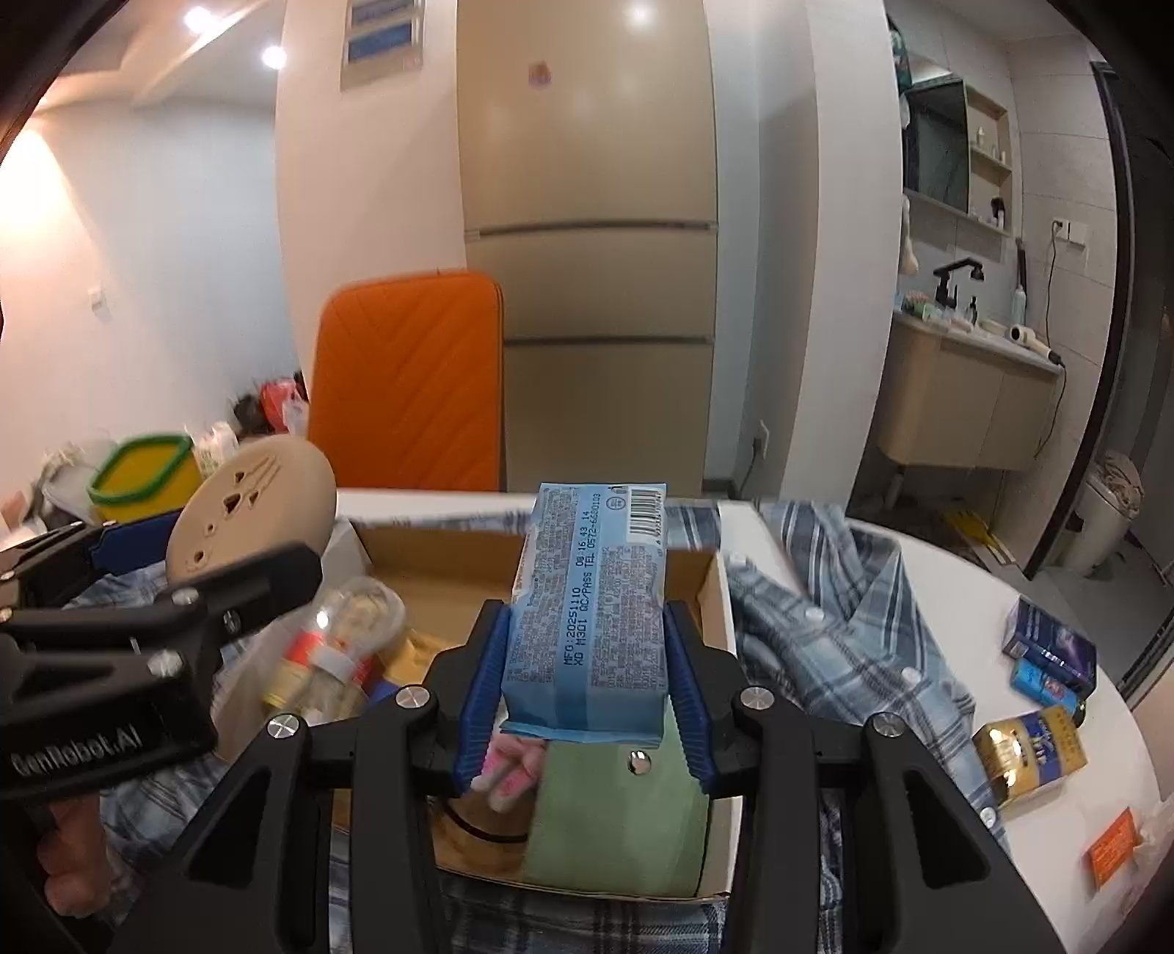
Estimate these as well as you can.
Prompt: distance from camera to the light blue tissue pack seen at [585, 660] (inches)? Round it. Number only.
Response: 4

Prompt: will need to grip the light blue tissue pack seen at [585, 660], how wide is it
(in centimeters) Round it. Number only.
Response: 4

